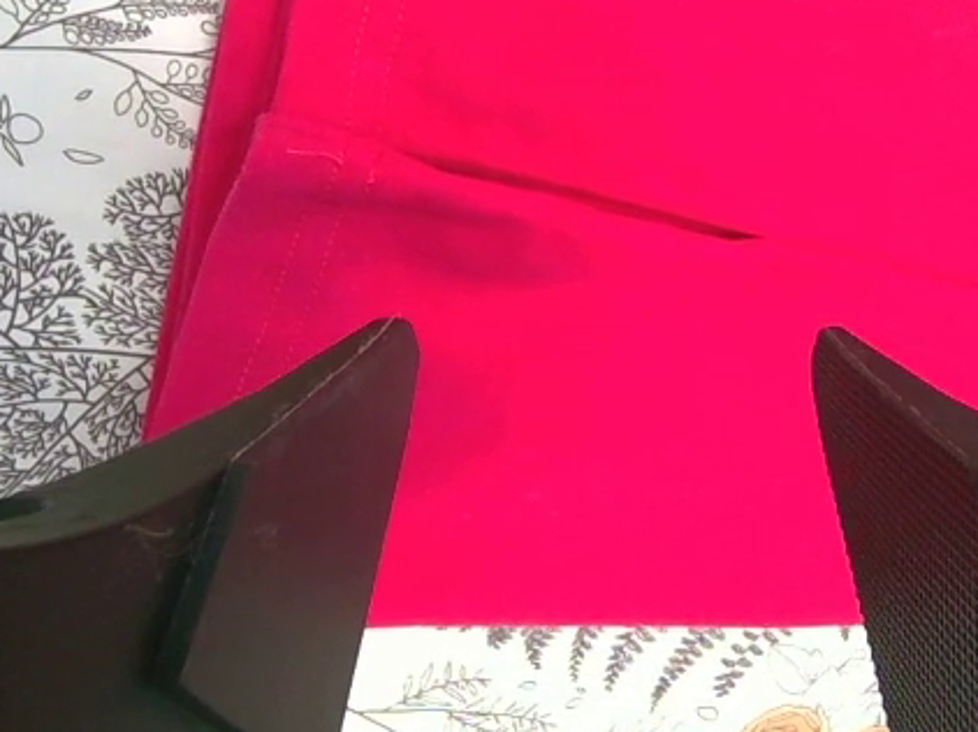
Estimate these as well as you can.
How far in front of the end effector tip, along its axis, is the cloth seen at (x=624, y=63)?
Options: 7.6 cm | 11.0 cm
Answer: 7.6 cm
